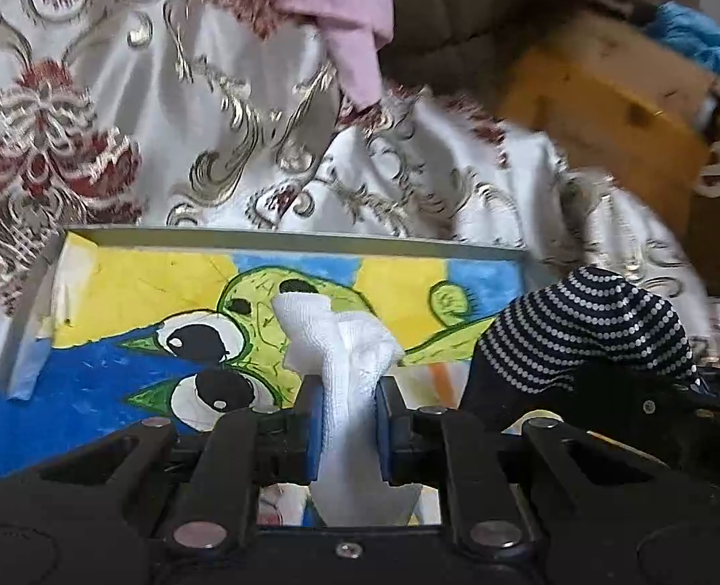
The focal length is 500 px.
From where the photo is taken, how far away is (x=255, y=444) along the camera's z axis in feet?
0.303

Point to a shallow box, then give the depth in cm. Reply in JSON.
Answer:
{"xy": [27, 316], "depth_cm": 23.1}

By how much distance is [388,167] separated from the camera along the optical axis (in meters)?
0.515

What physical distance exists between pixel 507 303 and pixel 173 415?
257mm

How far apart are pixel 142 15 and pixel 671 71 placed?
527 millimetres

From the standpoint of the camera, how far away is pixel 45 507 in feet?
0.189

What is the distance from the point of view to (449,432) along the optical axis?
0.095 metres

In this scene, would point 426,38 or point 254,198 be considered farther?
point 426,38

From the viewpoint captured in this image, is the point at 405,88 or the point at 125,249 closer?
the point at 125,249

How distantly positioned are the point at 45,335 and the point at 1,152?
135mm

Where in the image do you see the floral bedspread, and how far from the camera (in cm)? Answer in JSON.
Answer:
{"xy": [7, 87], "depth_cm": 26.4}

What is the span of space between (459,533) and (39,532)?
0.057 meters

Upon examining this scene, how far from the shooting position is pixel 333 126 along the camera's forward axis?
0.445 meters

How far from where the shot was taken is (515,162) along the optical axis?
17.88 inches

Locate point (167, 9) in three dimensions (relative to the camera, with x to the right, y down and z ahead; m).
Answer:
(-0.152, -0.222, 0.332)

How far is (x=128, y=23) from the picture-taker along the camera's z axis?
0.311 meters

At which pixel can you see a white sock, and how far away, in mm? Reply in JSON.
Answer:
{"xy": [344, 343], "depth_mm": 154}

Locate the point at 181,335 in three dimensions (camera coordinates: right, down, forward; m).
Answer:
(-0.105, 0.026, 0.284)

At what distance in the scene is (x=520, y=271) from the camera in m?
0.398

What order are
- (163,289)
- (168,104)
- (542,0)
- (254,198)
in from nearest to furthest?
(163,289), (168,104), (254,198), (542,0)
